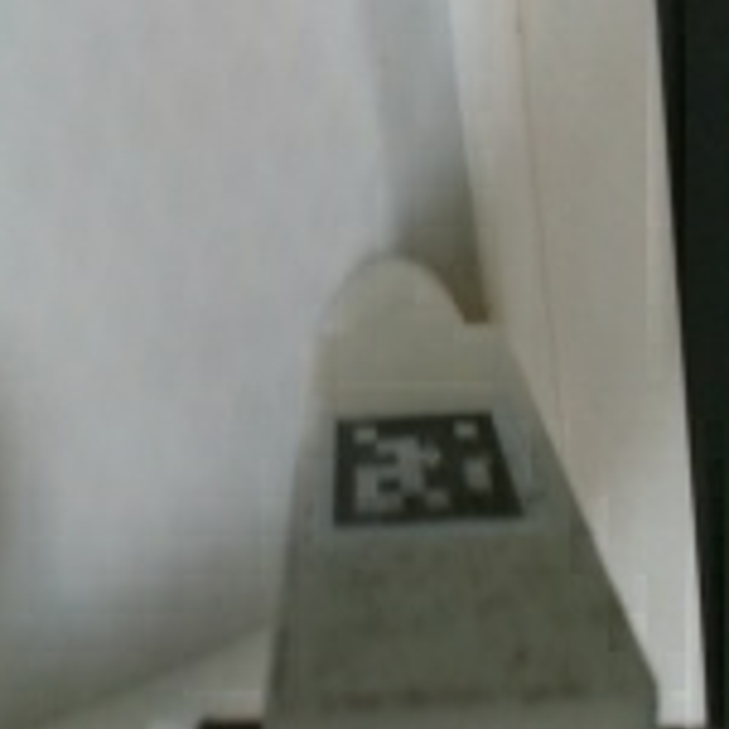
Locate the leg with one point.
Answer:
(427, 567)

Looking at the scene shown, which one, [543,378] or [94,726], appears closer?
[543,378]

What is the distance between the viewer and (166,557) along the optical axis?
15.2 centimetres

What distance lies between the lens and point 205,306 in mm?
145

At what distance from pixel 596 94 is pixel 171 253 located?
0.078m

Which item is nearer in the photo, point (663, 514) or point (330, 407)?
point (330, 407)

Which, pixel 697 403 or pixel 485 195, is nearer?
pixel 485 195

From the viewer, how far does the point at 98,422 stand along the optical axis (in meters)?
0.148

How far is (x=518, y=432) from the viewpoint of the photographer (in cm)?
8.8

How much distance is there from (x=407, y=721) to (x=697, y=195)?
0.374ft

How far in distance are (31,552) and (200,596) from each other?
33 millimetres

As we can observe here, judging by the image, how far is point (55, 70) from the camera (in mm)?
139

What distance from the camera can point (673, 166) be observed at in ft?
0.481

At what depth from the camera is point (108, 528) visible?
151 mm

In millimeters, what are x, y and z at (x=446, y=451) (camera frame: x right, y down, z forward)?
(9, 6, 86)

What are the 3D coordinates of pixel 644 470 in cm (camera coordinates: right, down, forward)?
(4.7, 1.0, 12.7)

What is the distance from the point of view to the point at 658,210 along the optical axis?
121mm

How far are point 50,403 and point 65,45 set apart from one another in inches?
1.48
